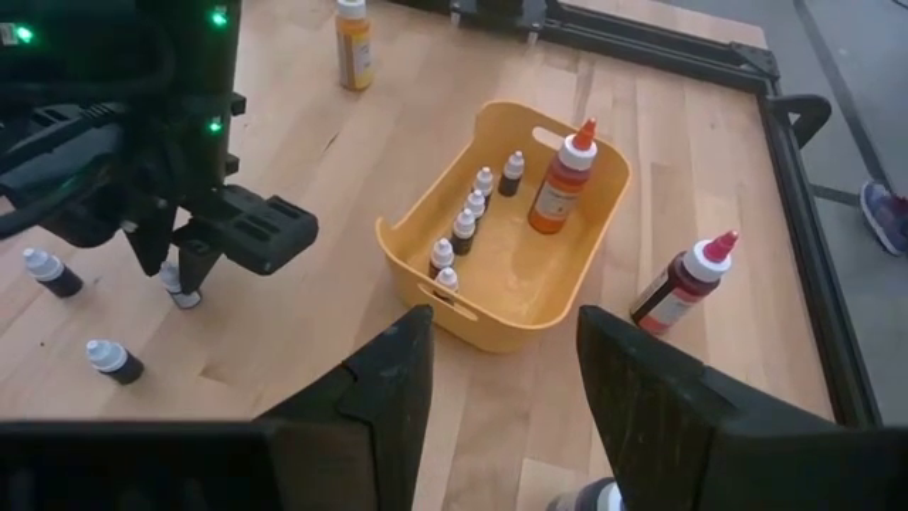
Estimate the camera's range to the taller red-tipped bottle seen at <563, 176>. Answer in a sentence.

The camera is separated from the taller red-tipped bottle seen at <563, 176> by 37.4 cm.

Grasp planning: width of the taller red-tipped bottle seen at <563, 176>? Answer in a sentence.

For the taller red-tipped bottle seen at <563, 176>, the width is 3.2 cm.

